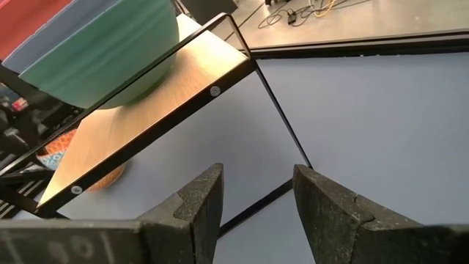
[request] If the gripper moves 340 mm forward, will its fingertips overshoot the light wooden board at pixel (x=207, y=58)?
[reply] yes
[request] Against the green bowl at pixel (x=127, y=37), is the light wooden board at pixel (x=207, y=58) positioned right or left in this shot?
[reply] right
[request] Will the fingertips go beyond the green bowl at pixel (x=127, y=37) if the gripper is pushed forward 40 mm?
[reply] no
